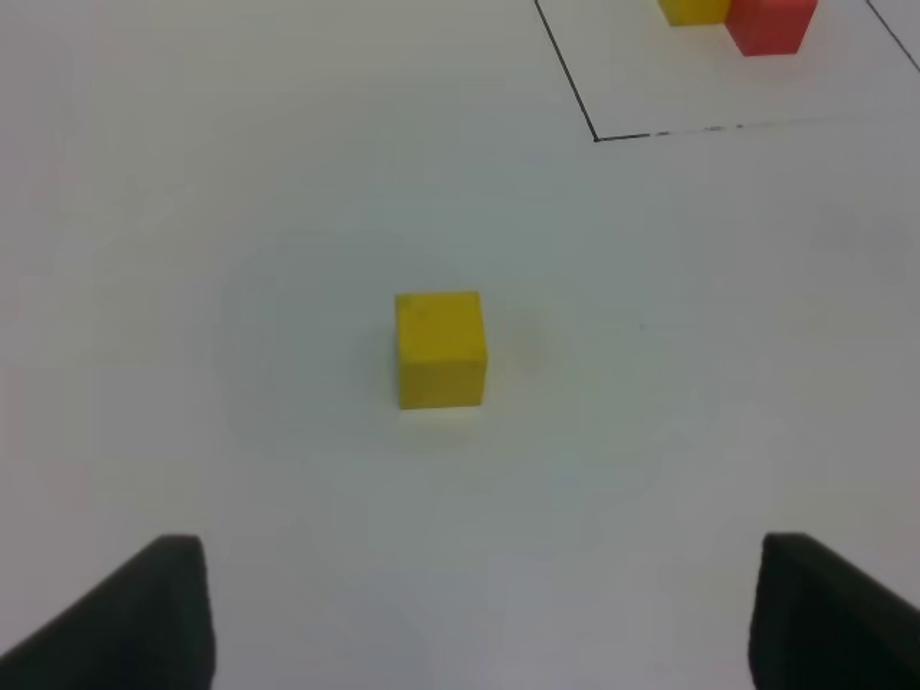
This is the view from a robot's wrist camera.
- How far should you strafe to line up with the yellow cube at (442, 348) (mm)?
- 13 mm to the left
- how far forward must the claw go to be level with the yellow cube at (442, 348)
[mm]
- 250 mm
